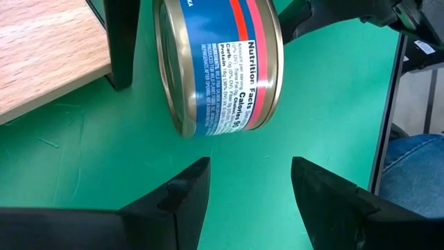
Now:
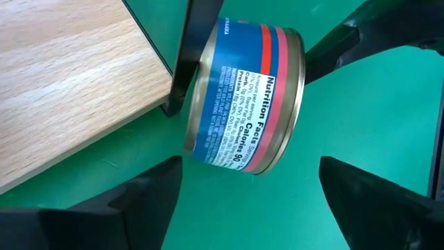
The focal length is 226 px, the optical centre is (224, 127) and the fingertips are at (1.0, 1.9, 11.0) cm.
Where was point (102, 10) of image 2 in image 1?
out of view
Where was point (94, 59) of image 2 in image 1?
[12, 14]
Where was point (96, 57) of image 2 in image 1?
[14, 11]
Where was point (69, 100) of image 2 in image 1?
out of view
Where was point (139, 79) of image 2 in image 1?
[73, 43]
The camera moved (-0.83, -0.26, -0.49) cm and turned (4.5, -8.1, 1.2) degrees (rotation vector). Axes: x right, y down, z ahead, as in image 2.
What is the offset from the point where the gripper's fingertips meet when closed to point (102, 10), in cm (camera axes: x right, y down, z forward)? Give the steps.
Same point in image 1: out of view, so can't triangulate
Estimated depth ≈ 10.4 cm
Right of the camera = (x - centre x) * depth / focal length = (102 - 224) * 10.4 / 226 = -5.6 cm
Down from the camera = (y - centre y) * depth / focal length = (10 - 127) * 10.4 / 226 = -5.4 cm
From the fingertips = (right, down, depth) - fingertips = (-5.6, -5.4, 10.4) - (1.0, 1.9, 11.0) = (-6.6, -7.3, -0.6) cm
Between the fingers? no
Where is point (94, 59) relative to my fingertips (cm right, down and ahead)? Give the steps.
Same point in image 1: (12, 14)
Lens distortion: small
Without the rotation = (12, 14) rotated by (-4.5, 8.1, -1.2) degrees = (69, 50)
Parallax in x = 69 - 94 = -25 px
Pixels from centre = 69 - 224 = -155 px
Depth = (focal length * move right - pixels from centre * move ahead) / parallax = (226 * (-0.83) - (-155) * (-0.49)) / (-25) = (-187.58 - 75.95) / (-25) = -263.53 / (-25) = 10.5 cm
Right of the camera = (x - centre x) * depth / focal length = (94 - 224) * 10.5 / 226 = -6.0 cm
Down from the camera = (y - centre y) * depth / focal length = (59 - 127) * 10.5 / 226 = -3.2 cm
From the fingertips = (right, down, depth) - fingertips = (-6.0, -3.2, 10.5) - (1.0, 1.9, 11.0) = (-7.0, -5.1, -0.5) cm
Between the fingers? no
